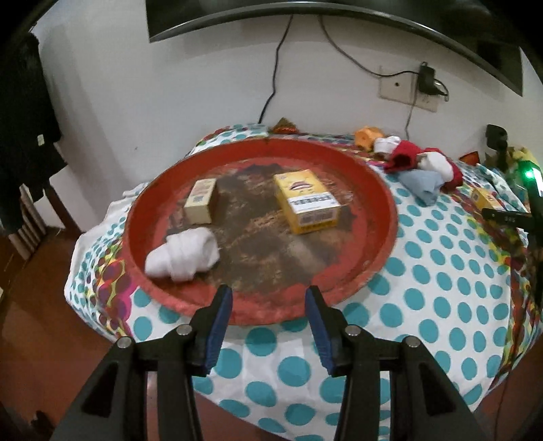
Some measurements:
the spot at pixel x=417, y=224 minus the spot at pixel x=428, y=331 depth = 9.4 cm
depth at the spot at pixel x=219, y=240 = 22.7 cm
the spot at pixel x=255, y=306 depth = 16.9 cm
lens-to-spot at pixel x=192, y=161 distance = 32.4 cm
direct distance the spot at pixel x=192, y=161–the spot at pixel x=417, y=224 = 35.8 cm
